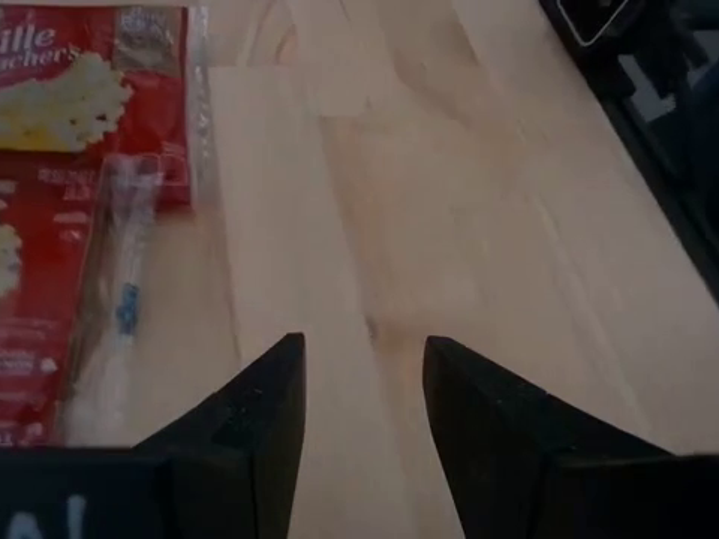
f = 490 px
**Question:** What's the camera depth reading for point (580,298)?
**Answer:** around 0.202 m

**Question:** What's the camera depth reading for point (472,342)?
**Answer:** around 0.184 m

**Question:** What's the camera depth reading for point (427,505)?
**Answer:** around 0.154 m

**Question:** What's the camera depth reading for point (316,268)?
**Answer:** around 0.186 m

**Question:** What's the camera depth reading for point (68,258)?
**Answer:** around 0.152 m

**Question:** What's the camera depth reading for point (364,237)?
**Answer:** around 0.196 m

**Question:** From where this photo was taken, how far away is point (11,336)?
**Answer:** around 0.140 m

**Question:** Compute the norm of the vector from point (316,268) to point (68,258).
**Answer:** around 0.086 m

